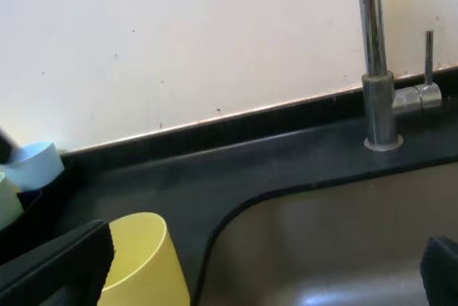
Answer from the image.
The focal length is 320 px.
Input: Suppose the image is cut down the middle and the two halves trade places. Would the yellow cup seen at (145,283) then sit in the right-hand half? Return JSON.
Output: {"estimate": "yes"}
Input: For the faucet to be deleted by the crop, which half of the frame should be trimmed off, right or left? Return JSON.
Output: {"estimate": "right"}
Input: If the faucet were pushed directly away from the yellow cup, would it move to the left or right in the image? Return JSON.
Output: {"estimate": "right"}
Input: Sliding a ruler held flat across the picture from its top edge downward, which of the yellow cup or the faucet does the ruler reach first? Return JSON.
Output: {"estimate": "the faucet"}
